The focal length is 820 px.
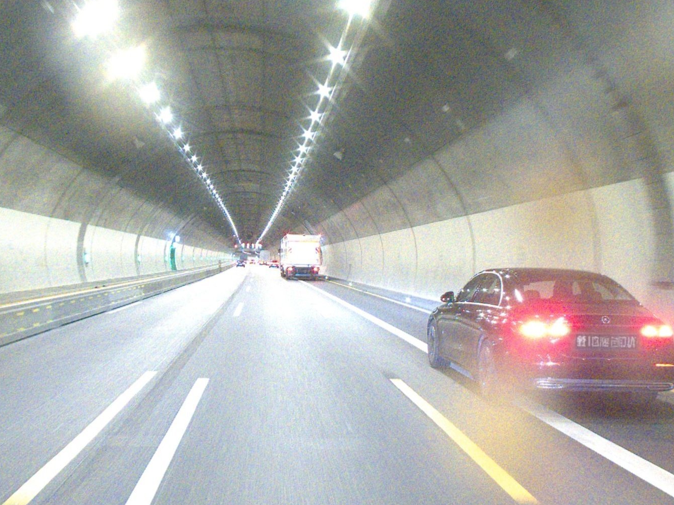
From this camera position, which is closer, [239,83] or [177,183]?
[239,83]

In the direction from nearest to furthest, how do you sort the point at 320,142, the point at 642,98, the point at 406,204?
the point at 642,98 < the point at 406,204 < the point at 320,142

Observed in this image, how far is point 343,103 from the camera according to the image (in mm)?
30122

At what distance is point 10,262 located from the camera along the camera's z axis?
30875 mm

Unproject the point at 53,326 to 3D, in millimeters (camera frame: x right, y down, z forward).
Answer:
(-5931, 1482, 16760)

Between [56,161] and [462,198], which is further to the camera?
[56,161]

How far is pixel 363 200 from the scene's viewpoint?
46.7 meters

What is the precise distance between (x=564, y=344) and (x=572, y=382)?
333 millimetres

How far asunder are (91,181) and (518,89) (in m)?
26.4

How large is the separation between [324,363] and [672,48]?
6752mm

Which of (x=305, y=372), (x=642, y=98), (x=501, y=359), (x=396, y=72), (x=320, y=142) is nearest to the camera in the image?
(x=501, y=359)

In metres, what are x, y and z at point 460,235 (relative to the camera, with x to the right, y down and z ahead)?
(4.37, -0.56, 29.20)

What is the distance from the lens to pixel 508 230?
931 inches

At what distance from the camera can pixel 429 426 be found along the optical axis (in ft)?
25.5

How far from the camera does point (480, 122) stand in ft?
70.5

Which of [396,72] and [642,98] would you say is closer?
[642,98]

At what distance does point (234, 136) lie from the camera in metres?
45.8

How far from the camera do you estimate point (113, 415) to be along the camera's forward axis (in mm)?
7886

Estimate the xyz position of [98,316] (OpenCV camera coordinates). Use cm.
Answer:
(-620, 159, 2086)

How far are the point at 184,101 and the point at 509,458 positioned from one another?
30.1 meters

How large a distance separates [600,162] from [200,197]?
63.4 m

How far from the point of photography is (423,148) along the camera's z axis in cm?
2777

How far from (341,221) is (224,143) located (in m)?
15.8
